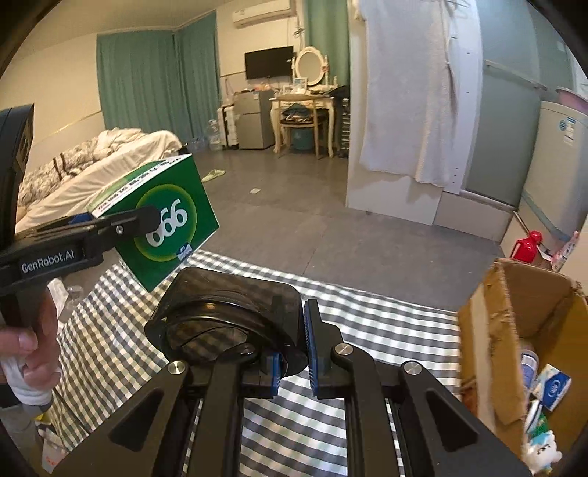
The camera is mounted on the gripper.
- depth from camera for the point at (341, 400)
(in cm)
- 17.8 cm.
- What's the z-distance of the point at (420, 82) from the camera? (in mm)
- 787 mm.
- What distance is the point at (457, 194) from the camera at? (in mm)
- 1115 mm.
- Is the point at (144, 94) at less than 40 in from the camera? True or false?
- False.
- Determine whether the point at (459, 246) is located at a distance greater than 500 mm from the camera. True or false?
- True.
